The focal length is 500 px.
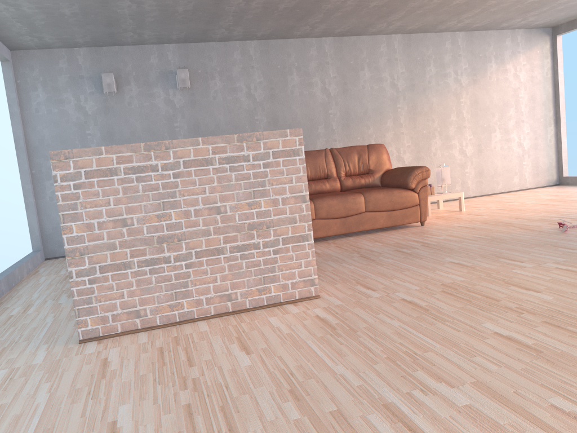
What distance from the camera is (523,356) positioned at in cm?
199

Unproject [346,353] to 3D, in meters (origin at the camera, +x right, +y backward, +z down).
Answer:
(0.26, -2.21, 0.61)

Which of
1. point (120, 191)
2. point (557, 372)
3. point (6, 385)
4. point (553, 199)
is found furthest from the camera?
point (553, 199)

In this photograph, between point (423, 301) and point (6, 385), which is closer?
point (6, 385)

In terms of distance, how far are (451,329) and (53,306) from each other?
2.81 meters

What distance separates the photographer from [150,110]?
6.24 metres

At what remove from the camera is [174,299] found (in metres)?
2.88

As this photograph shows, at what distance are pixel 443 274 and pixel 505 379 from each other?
5.17 feet

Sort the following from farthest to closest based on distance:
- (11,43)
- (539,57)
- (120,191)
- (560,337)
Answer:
(539,57), (11,43), (120,191), (560,337)

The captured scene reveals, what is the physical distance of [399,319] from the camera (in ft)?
8.46

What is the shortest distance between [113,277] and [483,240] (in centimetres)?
310

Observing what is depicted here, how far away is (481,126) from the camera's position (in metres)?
7.59

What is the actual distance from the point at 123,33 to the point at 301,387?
193 inches

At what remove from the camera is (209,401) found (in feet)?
6.23

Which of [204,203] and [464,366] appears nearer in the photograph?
[464,366]

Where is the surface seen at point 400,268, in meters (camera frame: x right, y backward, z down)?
(0.82, -3.66, 0.38)

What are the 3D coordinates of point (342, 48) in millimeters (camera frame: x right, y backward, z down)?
(741, -6879, -2308)

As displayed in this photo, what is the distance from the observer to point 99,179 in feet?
8.92

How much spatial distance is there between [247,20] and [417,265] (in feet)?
11.4

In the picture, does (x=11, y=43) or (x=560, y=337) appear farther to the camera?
(x=11, y=43)

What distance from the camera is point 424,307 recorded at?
272 centimetres

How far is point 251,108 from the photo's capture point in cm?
659

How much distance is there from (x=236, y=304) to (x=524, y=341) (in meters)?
1.57
